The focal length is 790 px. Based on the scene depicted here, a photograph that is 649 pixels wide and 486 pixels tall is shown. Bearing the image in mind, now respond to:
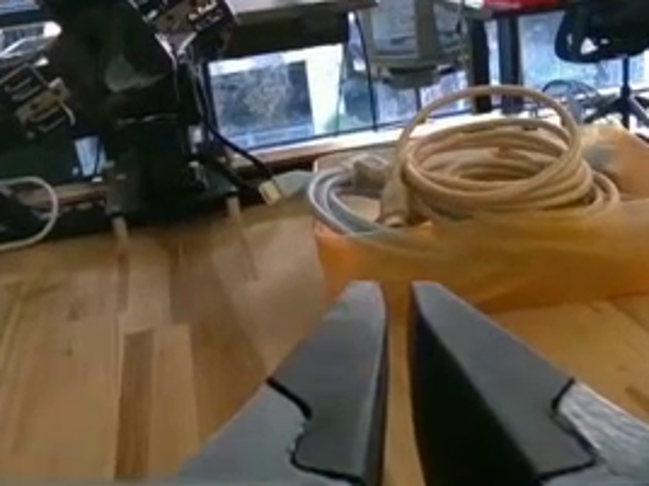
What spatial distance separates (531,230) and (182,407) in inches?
9.16

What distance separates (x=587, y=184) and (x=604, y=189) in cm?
2.3

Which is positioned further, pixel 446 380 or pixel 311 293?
pixel 311 293

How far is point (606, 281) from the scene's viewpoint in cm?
50.1

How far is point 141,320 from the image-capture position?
0.57 m

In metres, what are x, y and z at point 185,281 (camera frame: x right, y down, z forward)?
(-0.108, 0.029, 0.618)

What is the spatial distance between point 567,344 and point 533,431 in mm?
422

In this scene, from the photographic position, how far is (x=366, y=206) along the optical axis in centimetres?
53.3

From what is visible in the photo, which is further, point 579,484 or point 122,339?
point 122,339

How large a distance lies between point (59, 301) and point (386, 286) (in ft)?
0.88

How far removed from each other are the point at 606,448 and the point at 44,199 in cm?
75.0

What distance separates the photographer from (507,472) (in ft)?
0.22

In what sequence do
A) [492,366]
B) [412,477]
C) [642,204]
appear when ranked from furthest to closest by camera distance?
[642,204]
[412,477]
[492,366]

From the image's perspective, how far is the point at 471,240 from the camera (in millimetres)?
486

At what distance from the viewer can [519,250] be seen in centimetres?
48.9

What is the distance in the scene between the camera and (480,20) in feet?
8.54

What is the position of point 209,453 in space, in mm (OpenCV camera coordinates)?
(-9, 16, 63)

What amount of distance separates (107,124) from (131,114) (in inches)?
1.02

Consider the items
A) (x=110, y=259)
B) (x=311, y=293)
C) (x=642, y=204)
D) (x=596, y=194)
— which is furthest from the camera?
(x=110, y=259)

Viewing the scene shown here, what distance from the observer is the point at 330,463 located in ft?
0.20

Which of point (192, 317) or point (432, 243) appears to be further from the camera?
point (192, 317)

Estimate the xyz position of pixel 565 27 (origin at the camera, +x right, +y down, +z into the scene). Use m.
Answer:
(0.834, -0.747, 2.654)

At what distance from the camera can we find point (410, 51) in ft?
10.01
